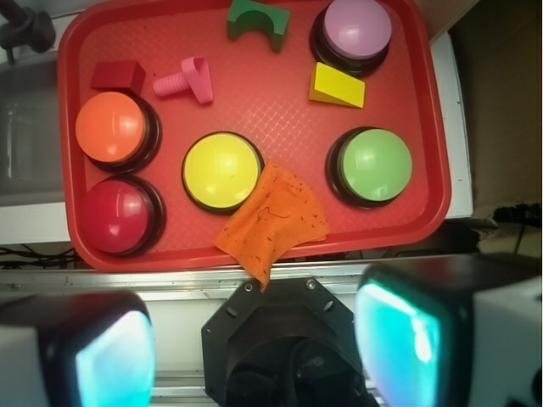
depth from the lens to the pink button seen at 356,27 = 10.6 inches
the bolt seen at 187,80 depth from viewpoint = 10.8 inches
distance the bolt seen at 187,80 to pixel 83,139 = 4.7 inches
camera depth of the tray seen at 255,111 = 11.7 inches
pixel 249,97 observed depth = 11.7 inches
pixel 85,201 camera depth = 10.8 inches
